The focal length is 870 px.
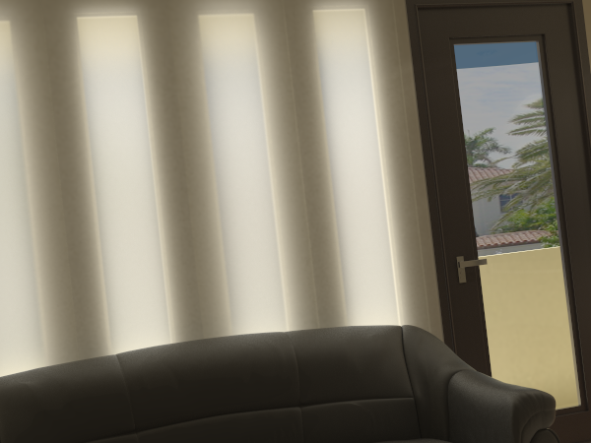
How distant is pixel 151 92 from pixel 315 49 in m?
0.82

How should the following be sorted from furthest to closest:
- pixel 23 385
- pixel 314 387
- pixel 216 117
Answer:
1. pixel 216 117
2. pixel 314 387
3. pixel 23 385

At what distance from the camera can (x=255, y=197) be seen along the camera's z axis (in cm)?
402

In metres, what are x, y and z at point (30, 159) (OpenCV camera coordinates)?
(-1.14, -0.26, 3.74)

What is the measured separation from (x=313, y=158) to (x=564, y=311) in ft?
5.15

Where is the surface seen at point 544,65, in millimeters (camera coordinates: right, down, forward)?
(1287, -808, 4578)

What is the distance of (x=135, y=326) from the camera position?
3818mm

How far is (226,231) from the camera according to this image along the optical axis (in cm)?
397

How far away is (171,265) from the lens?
12.7 feet

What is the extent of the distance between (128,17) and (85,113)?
482 millimetres

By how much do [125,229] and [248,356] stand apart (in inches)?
31.7

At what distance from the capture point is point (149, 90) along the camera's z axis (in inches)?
154

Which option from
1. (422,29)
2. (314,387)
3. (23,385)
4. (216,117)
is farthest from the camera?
(422,29)

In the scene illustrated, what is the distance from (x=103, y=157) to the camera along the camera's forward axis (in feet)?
12.6

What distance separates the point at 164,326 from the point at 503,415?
4.94 feet

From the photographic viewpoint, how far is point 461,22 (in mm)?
4441

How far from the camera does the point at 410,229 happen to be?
13.9ft

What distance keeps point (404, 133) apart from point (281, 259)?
2.87 ft

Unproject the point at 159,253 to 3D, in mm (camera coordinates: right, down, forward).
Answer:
(-608, 143, 3872)

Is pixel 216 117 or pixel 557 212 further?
pixel 557 212

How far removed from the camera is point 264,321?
3.99 metres

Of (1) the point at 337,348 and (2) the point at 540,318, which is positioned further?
(2) the point at 540,318

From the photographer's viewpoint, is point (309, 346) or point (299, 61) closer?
point (309, 346)
